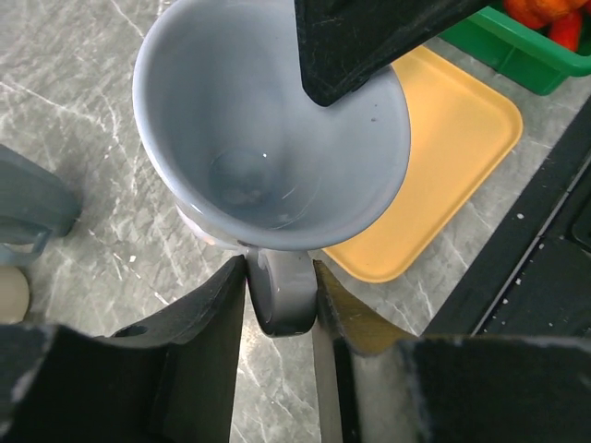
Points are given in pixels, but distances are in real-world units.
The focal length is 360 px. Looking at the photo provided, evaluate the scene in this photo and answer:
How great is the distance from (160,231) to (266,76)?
25.8 cm

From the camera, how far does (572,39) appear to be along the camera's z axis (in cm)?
32.3

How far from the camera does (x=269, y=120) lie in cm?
15.6

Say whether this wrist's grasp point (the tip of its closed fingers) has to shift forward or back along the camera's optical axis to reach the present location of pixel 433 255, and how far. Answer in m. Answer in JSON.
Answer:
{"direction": "forward", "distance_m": 0.170}

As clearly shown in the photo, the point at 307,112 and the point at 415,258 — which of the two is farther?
the point at 415,258

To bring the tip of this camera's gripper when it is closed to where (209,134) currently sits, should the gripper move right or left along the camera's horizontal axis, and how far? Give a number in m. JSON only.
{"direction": "left", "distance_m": 0.028}

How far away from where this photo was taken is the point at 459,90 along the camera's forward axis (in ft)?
1.159

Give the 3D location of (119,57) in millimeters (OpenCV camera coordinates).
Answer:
(-206, -196, 422)

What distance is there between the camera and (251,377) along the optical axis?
0.313m

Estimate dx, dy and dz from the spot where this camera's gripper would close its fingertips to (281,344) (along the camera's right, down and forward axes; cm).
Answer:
(-0.6, 8.8, 16.8)

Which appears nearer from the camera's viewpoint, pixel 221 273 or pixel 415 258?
pixel 221 273

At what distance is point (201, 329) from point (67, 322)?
33.9 cm

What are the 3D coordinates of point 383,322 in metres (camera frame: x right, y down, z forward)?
(0.021, 0.023, 0.084)

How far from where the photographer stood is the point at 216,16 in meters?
0.112

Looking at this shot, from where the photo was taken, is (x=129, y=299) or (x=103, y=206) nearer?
(x=129, y=299)

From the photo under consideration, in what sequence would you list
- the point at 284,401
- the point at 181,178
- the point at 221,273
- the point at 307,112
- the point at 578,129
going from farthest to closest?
the point at 578,129
the point at 284,401
the point at 307,112
the point at 221,273
the point at 181,178

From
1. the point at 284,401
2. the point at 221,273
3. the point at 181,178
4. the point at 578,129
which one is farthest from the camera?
the point at 578,129

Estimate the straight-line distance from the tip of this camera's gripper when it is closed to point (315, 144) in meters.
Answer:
0.053

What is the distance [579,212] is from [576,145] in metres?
0.067

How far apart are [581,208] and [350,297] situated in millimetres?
316

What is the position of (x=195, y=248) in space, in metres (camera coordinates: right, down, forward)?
(-0.096, 0.024, 0.349)

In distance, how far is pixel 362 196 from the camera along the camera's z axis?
0.118m

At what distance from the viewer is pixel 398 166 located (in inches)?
4.57

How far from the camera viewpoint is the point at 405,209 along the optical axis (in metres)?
0.331

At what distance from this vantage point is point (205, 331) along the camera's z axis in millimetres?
84

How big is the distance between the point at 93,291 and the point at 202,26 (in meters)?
0.320

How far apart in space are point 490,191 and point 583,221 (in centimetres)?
7.7
